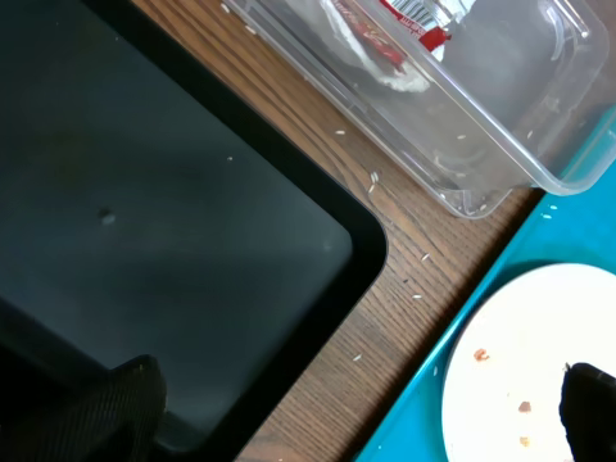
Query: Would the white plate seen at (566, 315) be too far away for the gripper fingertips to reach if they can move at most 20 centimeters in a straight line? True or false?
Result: true
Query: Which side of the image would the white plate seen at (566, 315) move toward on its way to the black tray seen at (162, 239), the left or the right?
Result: left
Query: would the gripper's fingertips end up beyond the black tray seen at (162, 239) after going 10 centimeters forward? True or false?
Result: false
